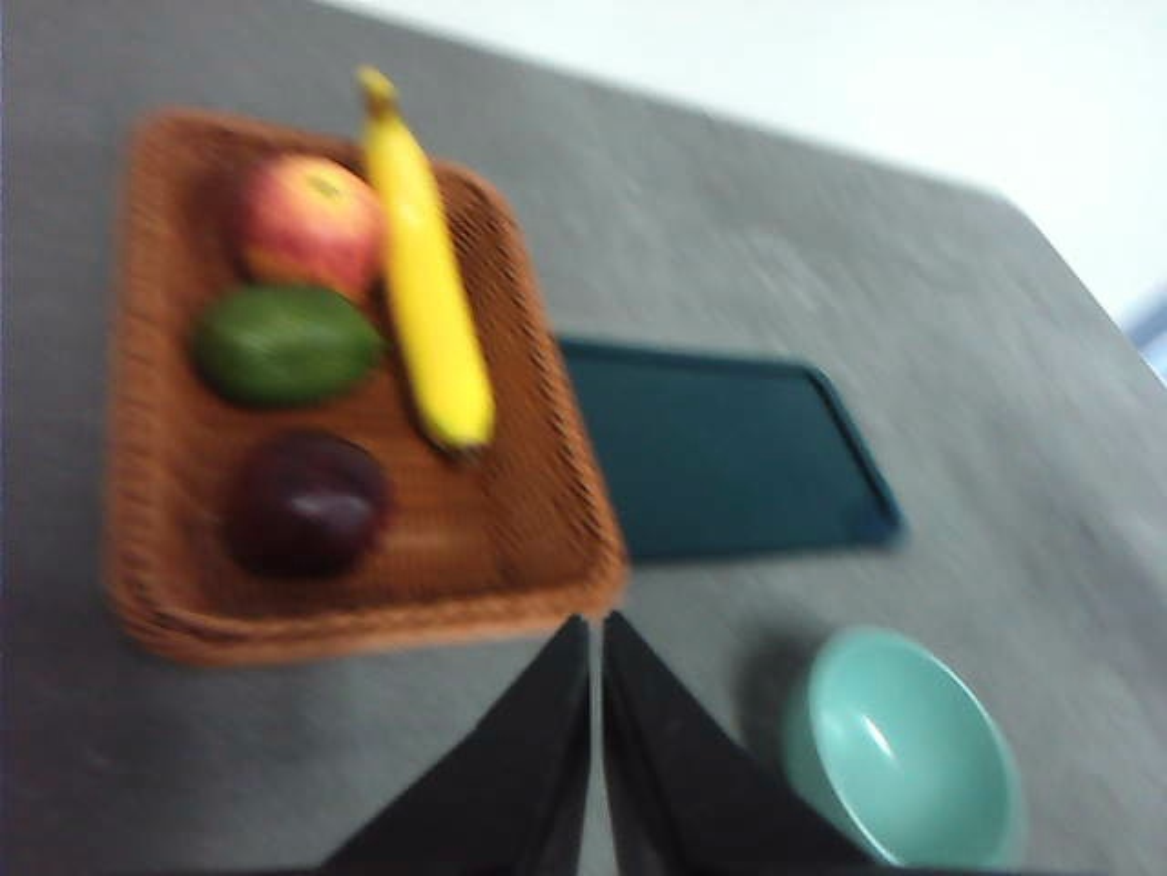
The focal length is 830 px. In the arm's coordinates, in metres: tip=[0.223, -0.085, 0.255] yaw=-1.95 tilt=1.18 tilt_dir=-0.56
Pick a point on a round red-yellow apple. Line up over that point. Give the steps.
Round red-yellow apple: at (305, 216)
Where the gripper would land: below the picture
Offset right in the picture ≈ -0.088 m
Offset up in the picture ≈ 0.280 m
Picture right, in the arm's axes = (cos(yaw), sin(yaw)) = (cos(-1.95), sin(-1.95)) = (-0.370, -0.929)
Picture up, in the arm's axes = (-sin(yaw), cos(yaw)) = (0.929, -0.370)
Move = offset right * picture right + offset up * picture up = -0.088 * (-0.370, -0.929) + 0.280 * (0.929, -0.370) = (0.293, -0.022) m
New position = tip + move = (0.223, -0.085) + (0.293, -0.022) = (0.516, -0.107) m
Distance to move = sqrt(0.293^2 + (-0.022)^2) = 0.294 m
Lined up before the move (within 0.02 m)? 0.294 >= 0.02, so no
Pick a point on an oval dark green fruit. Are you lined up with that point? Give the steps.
Oval dark green fruit: at (285, 345)
Where the gripper would land: below the picture
Offset right in the picture ≈ -0.077 m
Offset up in the picture ≈ 0.215 m
Picture right, in the arm's axes = (cos(yaw), sin(yaw)) = (cos(-1.95), sin(-1.95)) = (-0.370, -0.929)
Picture up, in the arm's axes = (-sin(yaw), cos(yaw)) = (0.929, -0.370)
Move = offset right * picture right + offset up * picture up = -0.077 * (-0.370, -0.929) + 0.215 * (0.929, -0.370) = (0.228, -0.008) m
New position = tip + move = (0.223, -0.085) + (0.228, -0.008) = (0.451, -0.093) m
Distance to move = sqrt(0.228^2 + (-0.008)^2) = 0.228 m
Lined up (within 0.02 m)? 0.228 >= 0.02, so no
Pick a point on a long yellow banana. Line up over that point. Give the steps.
Long yellow banana: at (423, 276)
Where the gripper would land: below the picture
Offset right in the picture ≈ -0.029 m
Offset up in the picture ≈ 0.293 m
Picture right, in the arm's axes = (cos(yaw), sin(yaw)) = (cos(-1.95), sin(-1.95)) = (-0.370, -0.929)
Picture up, in the arm's axes = (-sin(yaw), cos(yaw)) = (0.929, -0.370)
Move = offset right * picture right + offset up * picture up = -0.029 * (-0.370, -0.929) + 0.293 * (0.929, -0.370) = (0.283, -0.081) m
New position = tip + move = (0.223, -0.085) + (0.283, -0.081) = (0.506, -0.166) m
Distance to move = sqrt(0.283^2 + (-0.081)^2) = 0.294 m
Lined up before the move (within 0.02 m)? 0.294 >= 0.02, so no
